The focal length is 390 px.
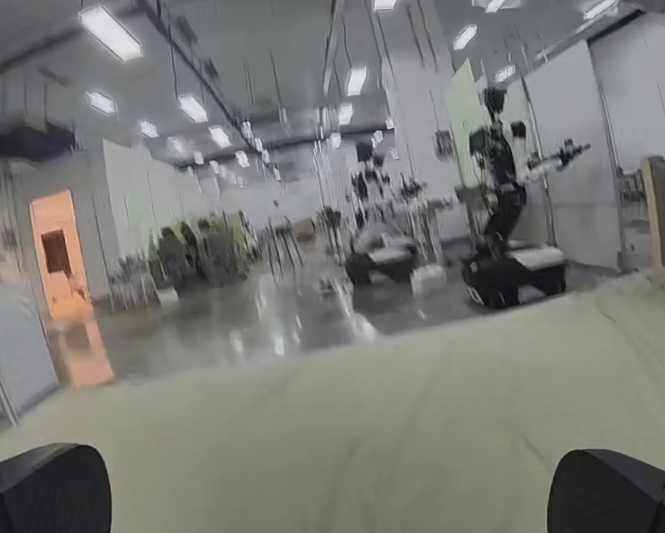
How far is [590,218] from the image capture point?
8.891 feet

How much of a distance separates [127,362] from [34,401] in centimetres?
94.2

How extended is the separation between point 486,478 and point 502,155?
2500 millimetres

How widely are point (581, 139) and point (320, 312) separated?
104.63 inches

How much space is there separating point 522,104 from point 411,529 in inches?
151.74

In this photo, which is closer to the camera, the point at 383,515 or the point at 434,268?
the point at 383,515

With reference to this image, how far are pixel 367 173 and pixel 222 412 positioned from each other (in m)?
3.623

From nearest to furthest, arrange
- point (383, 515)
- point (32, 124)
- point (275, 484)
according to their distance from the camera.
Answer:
1. point (383, 515)
2. point (275, 484)
3. point (32, 124)

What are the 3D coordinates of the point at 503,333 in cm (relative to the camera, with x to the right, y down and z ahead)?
(40.9, 16.2, 87.8)

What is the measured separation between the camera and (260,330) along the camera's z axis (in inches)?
128.95

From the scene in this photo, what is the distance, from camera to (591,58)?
216.9cm

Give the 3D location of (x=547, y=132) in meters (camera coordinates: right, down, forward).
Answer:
(1.899, -1.178, 2.999)

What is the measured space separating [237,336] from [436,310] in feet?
5.448

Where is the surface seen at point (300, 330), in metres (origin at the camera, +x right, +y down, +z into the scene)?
(-0.258, 0.511, 3.084)

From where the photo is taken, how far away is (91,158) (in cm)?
599.5

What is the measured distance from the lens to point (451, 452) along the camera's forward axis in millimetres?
474

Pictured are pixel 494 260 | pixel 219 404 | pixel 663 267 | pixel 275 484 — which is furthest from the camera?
pixel 494 260

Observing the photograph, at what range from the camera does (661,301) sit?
765 mm

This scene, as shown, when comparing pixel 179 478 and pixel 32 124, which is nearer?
pixel 179 478

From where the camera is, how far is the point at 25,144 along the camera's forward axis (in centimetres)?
513.5

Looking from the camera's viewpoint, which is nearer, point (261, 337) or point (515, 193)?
point (515, 193)

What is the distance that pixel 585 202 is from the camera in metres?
2.720

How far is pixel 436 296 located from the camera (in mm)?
3210
